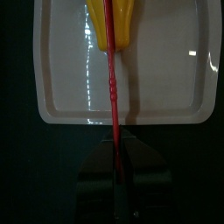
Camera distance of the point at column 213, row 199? 0.148 meters
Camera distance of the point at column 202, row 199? 0.150 meters
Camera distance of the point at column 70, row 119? 0.171 meters
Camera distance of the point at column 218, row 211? 0.147 meters
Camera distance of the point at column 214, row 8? 0.131 meters
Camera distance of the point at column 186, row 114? 0.147 meters
